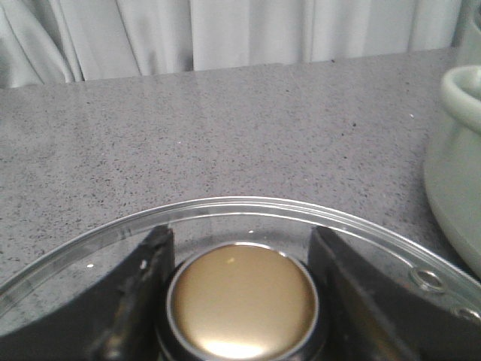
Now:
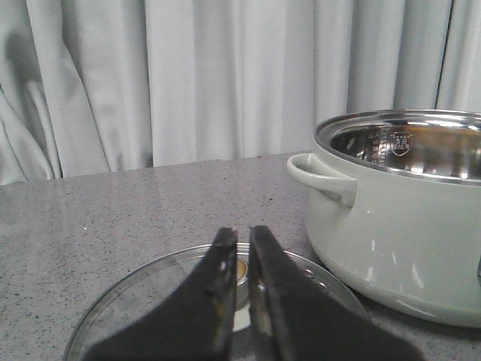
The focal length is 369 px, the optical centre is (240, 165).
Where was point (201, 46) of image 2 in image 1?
out of view
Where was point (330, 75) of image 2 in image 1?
out of view
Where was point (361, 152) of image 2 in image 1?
out of view
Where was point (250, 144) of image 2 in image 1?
[322, 42]
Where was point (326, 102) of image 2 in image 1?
out of view
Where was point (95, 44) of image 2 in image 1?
out of view
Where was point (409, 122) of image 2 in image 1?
out of view
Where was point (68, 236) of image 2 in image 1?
[81, 165]
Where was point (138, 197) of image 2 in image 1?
[173, 112]
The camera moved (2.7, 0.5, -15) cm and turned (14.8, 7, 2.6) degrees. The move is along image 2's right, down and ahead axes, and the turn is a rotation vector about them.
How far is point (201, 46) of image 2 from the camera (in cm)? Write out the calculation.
In image 1: out of view, so can't triangulate
Depth: about 65.0 cm
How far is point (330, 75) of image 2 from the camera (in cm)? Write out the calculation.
In image 1: out of view, so can't triangulate
Depth: about 73.5 cm
